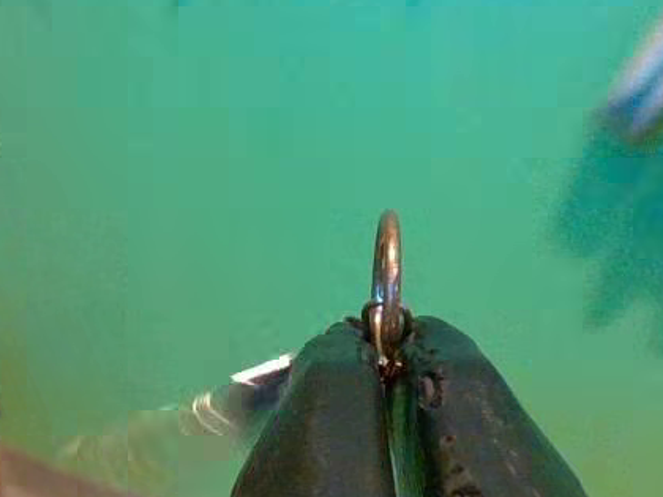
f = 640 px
depth of pixel (469,30)
1) 7.1 in
2) 2.9 in
3) 4.6 in
4) 11.0 in
1
Not the pixel distance, the real one: how far is pixel (212,18) from pixel (401,49)?
1) 2.6 in
2) 1.3 in
3) 0.6 in
4) 5.3 in
1
Check: pixel (531,160) nearer than 5 in to camera?
1) Yes
2) No
2
Say which is nearer to the lens: pixel (401,49) or pixel (464,467).
1) pixel (401,49)
2) pixel (464,467)
2
Quick one: pixel (513,474) nearer the lens than pixel (212,18)?
1) No
2) Yes
2
Let me know the depth of pixel (554,22).
1) 2.9 in
2) 1.9 in
3) 4.4 in
4) 6.6 in
4
